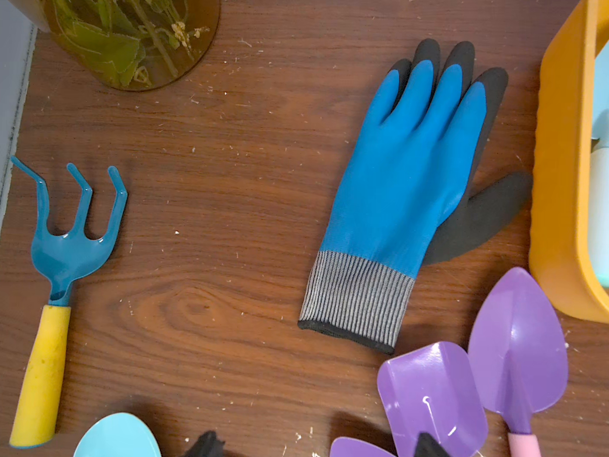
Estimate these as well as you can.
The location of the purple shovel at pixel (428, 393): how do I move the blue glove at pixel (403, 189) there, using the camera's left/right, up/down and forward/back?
0.013m right, 0.144m down and 0.018m back
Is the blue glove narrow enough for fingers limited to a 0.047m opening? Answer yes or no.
no
